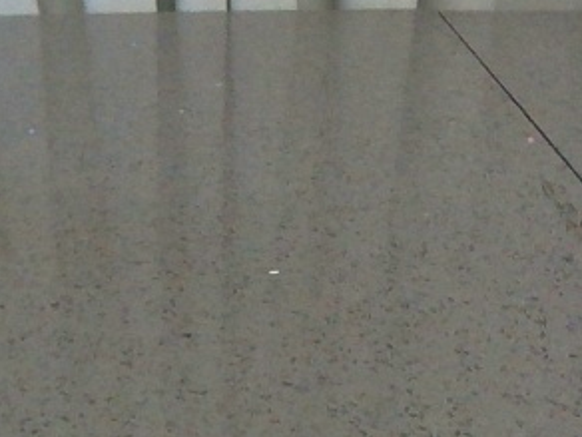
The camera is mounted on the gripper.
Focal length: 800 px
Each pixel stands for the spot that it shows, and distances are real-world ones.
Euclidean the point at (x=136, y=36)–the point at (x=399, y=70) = 210 mm
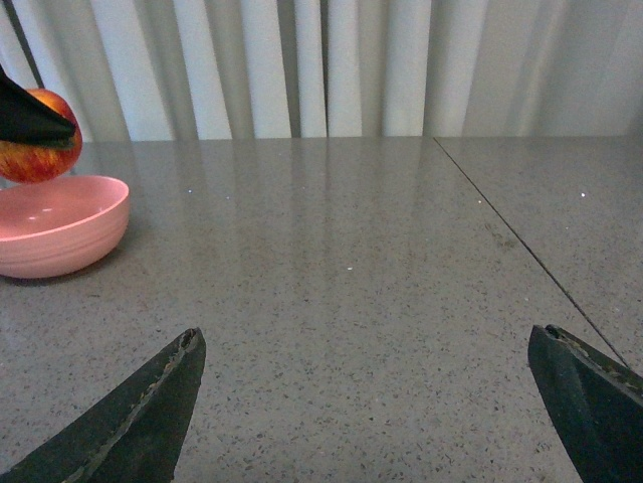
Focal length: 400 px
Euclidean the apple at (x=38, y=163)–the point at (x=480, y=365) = 332 mm
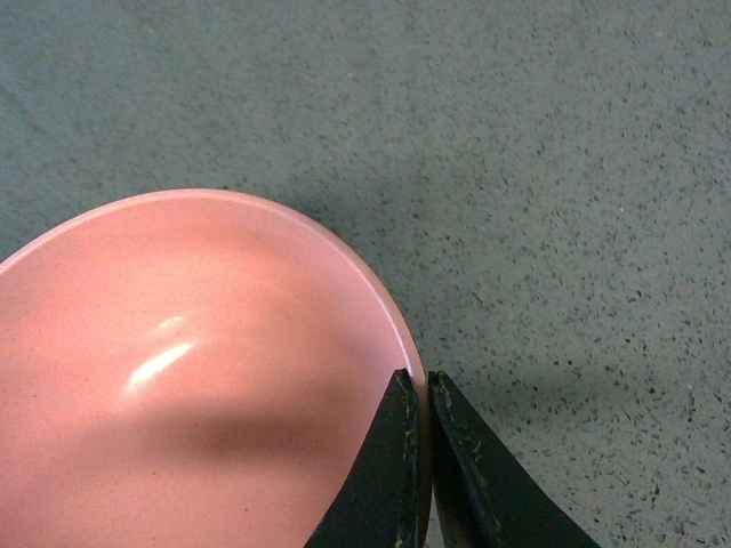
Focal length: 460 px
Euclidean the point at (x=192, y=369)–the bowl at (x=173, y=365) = 7 mm
